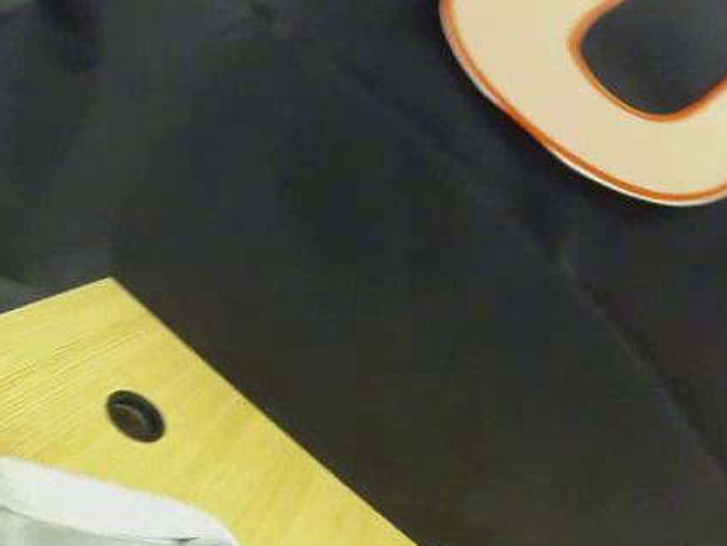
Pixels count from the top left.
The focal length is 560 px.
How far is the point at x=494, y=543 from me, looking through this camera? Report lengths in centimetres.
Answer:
52.8cm.
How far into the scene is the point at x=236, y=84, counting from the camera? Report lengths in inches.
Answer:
18.5in.
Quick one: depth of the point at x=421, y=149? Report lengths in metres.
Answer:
0.455m.
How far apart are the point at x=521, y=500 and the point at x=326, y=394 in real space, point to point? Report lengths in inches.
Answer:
9.5in.
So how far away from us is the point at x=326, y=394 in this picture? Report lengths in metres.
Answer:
0.541m.
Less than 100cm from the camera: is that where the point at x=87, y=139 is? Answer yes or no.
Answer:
Yes.
